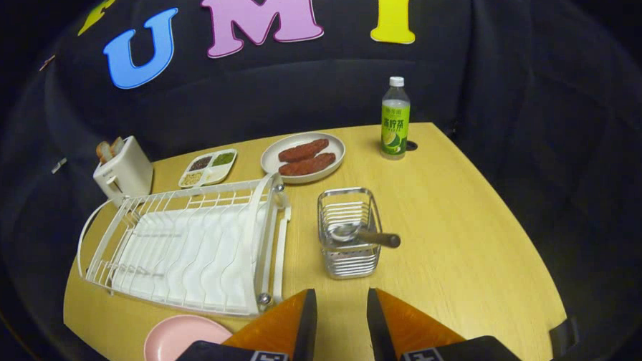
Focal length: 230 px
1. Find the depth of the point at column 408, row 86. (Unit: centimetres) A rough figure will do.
71 cm.
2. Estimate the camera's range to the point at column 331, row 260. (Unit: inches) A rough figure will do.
10 in.
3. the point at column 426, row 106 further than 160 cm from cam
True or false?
False.
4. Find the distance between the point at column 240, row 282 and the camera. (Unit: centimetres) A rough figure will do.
29 cm.
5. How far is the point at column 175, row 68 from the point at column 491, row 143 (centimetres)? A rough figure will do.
113 cm.
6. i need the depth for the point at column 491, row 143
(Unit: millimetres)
697 mm.
